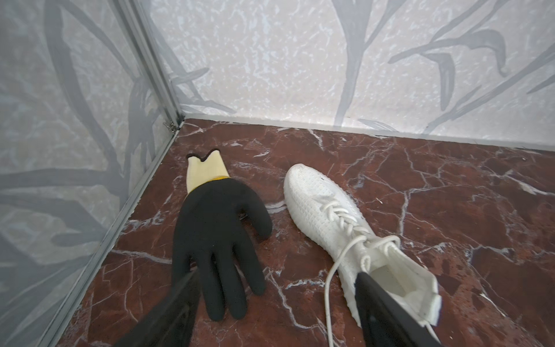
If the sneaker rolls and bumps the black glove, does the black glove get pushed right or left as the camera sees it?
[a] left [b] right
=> [a]
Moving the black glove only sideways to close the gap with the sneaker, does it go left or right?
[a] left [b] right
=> [b]
